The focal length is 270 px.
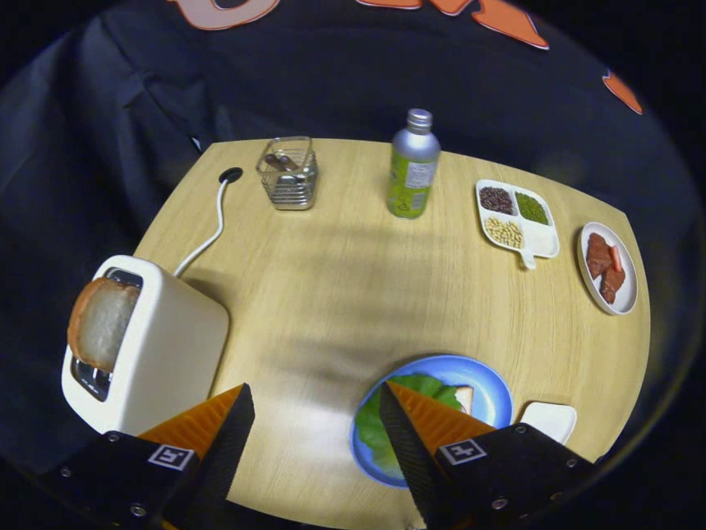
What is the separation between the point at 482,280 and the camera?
363mm

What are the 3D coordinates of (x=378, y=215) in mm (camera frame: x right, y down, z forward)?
(43, -93, 432)

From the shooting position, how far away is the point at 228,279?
38.0 centimetres

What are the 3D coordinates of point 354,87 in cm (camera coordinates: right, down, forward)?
(2.2, -44.6, 47.1)

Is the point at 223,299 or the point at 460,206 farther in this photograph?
the point at 460,206

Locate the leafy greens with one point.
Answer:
(380, 434)

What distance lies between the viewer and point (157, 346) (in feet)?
0.614

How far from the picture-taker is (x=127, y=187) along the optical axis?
0.613 metres

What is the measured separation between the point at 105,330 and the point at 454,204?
52.5 centimetres

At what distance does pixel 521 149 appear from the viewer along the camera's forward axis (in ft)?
1.524

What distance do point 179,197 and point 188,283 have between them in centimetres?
26.5

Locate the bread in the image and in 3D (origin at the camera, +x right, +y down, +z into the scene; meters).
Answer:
(463, 397), at (0.137, 0.174, 0.264)

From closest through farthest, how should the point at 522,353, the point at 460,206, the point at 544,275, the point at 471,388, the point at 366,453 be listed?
the point at 366,453 < the point at 471,388 < the point at 522,353 < the point at 544,275 < the point at 460,206

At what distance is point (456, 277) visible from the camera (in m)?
0.369

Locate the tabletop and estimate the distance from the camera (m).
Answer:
[340,285], 0.369 m

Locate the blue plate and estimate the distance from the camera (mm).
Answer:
(495,392), 265 mm

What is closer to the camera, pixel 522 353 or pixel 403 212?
pixel 522 353

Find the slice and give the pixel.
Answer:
(100, 322)

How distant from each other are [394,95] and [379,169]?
0.699 ft

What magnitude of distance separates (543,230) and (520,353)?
0.245 meters

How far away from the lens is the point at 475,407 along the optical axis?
26.6 cm

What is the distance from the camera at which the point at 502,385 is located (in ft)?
0.853

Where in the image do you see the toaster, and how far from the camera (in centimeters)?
(168, 355), 20.2 centimeters
